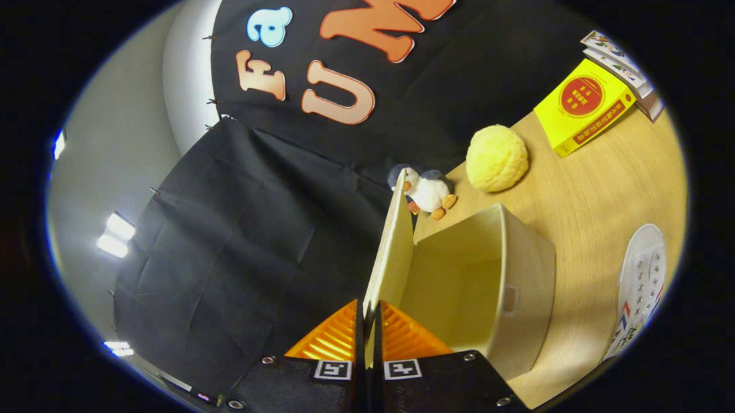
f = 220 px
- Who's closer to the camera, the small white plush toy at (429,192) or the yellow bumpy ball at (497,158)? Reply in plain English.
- Looks like the yellow bumpy ball.
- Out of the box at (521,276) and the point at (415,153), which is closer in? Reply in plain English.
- The nearer one is the box at (521,276).
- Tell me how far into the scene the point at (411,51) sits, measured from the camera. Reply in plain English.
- That's 0.474 metres.
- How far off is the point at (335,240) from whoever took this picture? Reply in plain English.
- I'd say 1.015 metres.
